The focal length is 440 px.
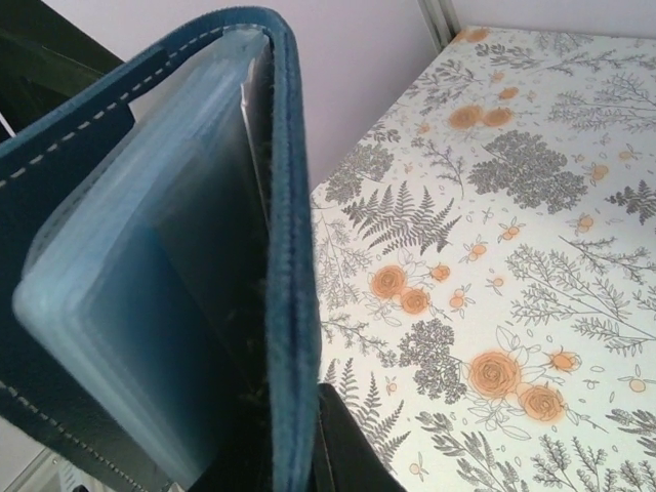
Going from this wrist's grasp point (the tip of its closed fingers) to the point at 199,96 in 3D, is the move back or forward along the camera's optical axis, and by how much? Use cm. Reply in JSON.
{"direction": "back", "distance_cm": 2.9}

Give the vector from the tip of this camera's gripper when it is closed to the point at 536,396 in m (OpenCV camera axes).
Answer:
(0.172, 0.086, 0.269)

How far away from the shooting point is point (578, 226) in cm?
42.2

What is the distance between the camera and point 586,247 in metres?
0.408

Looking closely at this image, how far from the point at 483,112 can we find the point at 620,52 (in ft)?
0.477

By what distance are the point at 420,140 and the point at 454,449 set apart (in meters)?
0.371

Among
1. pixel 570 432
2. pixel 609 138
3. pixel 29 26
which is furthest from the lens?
pixel 609 138

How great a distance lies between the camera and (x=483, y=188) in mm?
495

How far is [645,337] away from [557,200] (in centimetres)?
15.0

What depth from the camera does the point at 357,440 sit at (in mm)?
67

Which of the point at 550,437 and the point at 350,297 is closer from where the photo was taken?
the point at 550,437

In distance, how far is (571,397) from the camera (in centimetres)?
35.2

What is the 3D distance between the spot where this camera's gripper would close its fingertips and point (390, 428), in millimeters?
341

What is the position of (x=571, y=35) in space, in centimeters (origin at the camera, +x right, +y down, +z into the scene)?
(29.2, -25.4, 55.4)

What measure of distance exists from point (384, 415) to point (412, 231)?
20.6 centimetres

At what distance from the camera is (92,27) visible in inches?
16.94

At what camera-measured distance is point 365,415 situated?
42.1 centimetres

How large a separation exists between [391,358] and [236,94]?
1.322ft

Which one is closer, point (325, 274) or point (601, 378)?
point (601, 378)

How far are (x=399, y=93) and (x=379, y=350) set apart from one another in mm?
431

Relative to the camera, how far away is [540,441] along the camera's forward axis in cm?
34.6

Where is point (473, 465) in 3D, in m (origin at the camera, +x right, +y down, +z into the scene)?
(0.115, 0.175, 0.357)

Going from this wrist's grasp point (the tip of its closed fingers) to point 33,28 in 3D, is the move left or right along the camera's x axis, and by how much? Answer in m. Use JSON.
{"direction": "left", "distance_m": 0.068}

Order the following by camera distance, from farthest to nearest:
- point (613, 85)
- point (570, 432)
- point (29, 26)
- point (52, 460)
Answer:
point (52, 460), point (613, 85), point (570, 432), point (29, 26)

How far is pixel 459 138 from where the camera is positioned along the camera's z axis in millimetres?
550

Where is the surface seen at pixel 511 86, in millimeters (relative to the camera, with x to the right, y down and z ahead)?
(222, -194, 554)

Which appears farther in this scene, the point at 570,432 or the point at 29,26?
the point at 570,432
